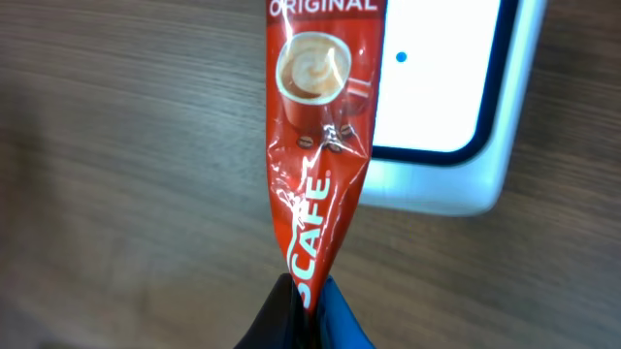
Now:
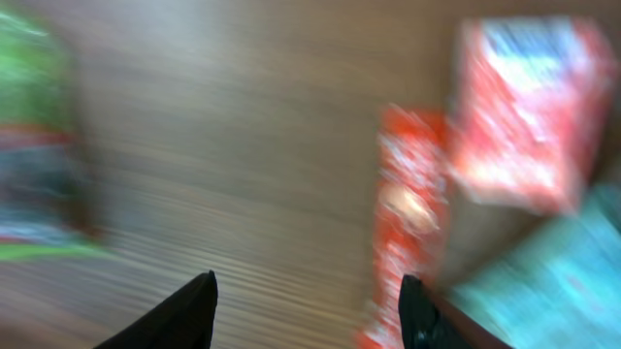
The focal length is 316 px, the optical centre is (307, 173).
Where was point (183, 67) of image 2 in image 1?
out of view
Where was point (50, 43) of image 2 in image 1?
out of view
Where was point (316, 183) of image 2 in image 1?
out of view
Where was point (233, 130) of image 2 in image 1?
out of view
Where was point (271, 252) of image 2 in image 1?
out of view
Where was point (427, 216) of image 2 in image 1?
out of view
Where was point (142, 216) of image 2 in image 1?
out of view
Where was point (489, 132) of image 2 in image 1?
out of view
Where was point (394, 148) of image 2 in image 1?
out of view
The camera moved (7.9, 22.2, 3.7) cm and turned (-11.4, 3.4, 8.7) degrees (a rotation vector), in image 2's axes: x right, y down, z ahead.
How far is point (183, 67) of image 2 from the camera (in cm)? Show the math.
Same point in image 1: out of view, so can't triangulate
Depth ≈ 20.3 cm
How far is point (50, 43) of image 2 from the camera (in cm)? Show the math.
Same point in image 1: out of view, so can't triangulate
Depth ≈ 21.9 cm
